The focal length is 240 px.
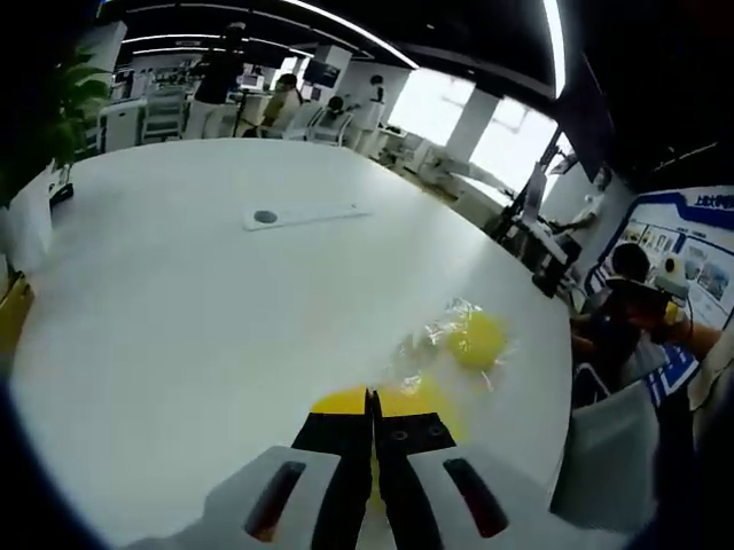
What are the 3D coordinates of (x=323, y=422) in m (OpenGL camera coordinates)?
(-0.017, -0.051, -0.072)

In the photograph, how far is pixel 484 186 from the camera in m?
2.679

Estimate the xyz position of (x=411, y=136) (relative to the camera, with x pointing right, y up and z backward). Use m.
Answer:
(0.794, 2.790, -4.312)

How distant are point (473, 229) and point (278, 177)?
62.5 cm

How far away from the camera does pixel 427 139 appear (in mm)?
4598

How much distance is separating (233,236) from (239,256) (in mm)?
46

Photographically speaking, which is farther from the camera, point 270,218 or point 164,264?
point 270,218

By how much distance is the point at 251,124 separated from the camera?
417.8 cm

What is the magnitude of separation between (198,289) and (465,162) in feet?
16.916

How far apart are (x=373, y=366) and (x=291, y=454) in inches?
7.54

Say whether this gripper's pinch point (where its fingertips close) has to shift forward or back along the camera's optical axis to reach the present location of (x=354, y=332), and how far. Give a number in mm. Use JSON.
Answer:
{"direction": "forward", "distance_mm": 137}

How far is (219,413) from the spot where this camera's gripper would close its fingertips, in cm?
13.1

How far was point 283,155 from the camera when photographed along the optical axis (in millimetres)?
666

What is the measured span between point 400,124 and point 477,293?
566.5cm

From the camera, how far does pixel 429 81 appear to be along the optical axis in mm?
4136

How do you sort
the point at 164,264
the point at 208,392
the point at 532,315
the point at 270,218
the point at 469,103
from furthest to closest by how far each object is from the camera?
the point at 469,103 → the point at 532,315 → the point at 270,218 → the point at 164,264 → the point at 208,392

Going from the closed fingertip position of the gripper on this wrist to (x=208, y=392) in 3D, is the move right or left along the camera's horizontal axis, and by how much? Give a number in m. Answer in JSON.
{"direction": "left", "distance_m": 0.131}

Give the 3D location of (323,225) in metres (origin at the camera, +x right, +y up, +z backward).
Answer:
(-0.084, 0.087, -0.415)

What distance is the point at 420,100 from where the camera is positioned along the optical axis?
4.411 m

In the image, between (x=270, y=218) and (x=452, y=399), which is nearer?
(x=452, y=399)

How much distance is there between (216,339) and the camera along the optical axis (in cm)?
18.7

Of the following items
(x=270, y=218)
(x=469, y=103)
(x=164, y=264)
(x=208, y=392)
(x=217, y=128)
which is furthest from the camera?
(x=469, y=103)

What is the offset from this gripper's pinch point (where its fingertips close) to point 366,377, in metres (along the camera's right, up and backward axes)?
(-0.003, -0.050, -0.099)

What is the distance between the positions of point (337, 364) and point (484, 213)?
7.866 ft

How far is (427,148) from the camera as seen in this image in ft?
15.010

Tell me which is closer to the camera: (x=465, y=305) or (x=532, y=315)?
(x=465, y=305)

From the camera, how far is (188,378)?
146 mm
